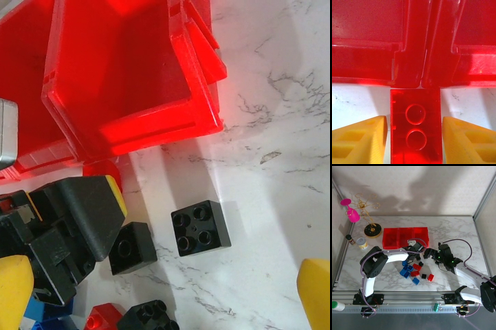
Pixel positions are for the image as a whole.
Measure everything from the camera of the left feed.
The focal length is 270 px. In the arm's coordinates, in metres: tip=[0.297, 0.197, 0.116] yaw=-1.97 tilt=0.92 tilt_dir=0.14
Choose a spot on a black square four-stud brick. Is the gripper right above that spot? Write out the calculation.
Black square four-stud brick: pixel (199, 229)
Going straight down, the gripper lands at: (254, 264)
Gap right in the image ~ -0.028 m
Gap up in the image ~ 0.022 m
Image right, in the arm's axes = (cos(yaw), sin(yaw)) = (cos(-1.97), sin(-1.97)) = (-0.389, -0.921)
Image up, in the arm's axes = (-sin(yaw), cos(yaw)) = (0.921, -0.389)
Move = gap right * image right + gap up * image up = -0.028 * (-0.389, -0.921) + 0.022 * (0.921, -0.389) = (0.031, 0.017) m
New position = tip + move = (0.297, 0.197) + (0.031, 0.017) = (0.328, 0.214) m
Distance to move = sqrt(0.031**2 + 0.017**2) = 0.035 m
Lined up (within 0.02 m)? 0.035 >= 0.02, so no
